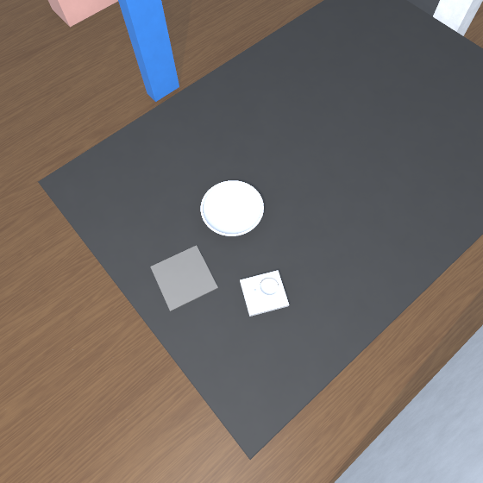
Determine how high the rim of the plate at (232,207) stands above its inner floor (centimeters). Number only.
1.2
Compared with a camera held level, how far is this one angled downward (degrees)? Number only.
66
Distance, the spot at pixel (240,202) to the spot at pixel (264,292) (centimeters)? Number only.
22.1
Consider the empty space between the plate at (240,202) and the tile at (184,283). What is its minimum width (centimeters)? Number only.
4.7
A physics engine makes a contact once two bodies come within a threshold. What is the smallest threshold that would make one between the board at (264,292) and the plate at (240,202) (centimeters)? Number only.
9.7
